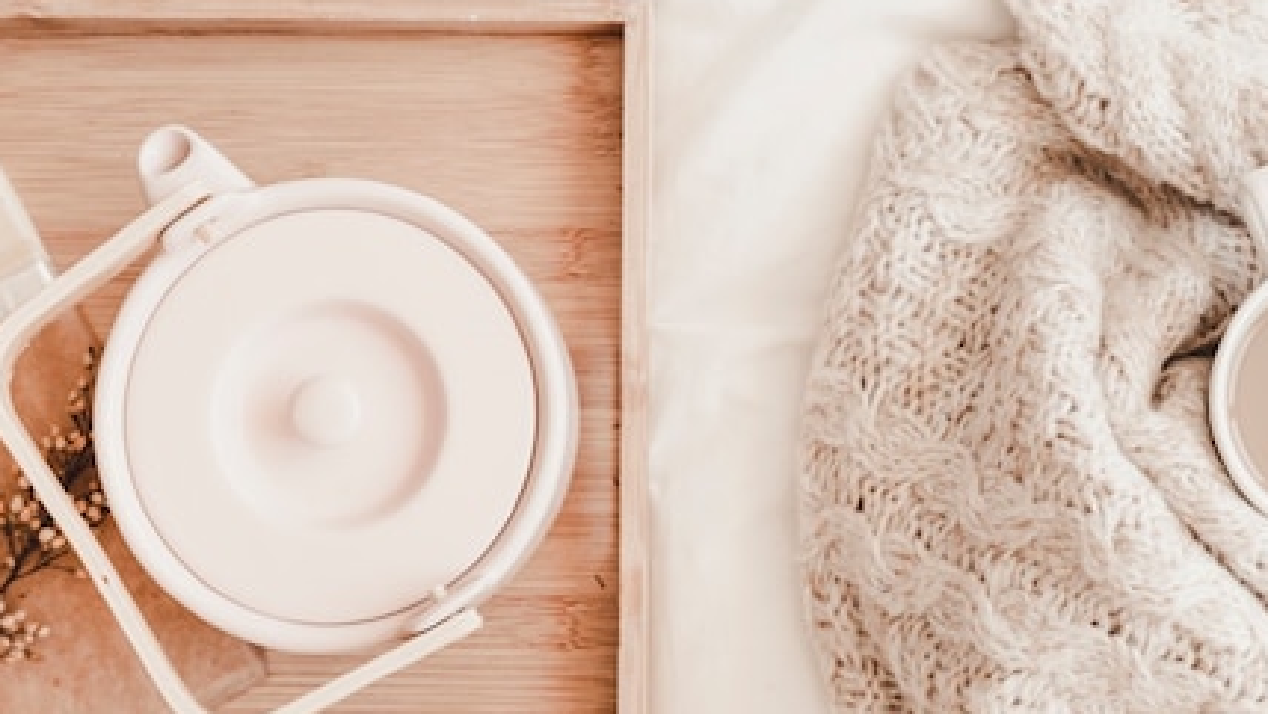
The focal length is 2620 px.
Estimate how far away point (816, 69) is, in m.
0.839
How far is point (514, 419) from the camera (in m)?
0.756
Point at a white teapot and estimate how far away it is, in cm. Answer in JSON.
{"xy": [309, 419], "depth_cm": 72.8}
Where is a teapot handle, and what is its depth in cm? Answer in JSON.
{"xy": [90, 543], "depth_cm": 73.8}
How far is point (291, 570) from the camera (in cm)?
75.0
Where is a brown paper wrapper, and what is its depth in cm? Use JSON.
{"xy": [81, 647], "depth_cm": 80.6}
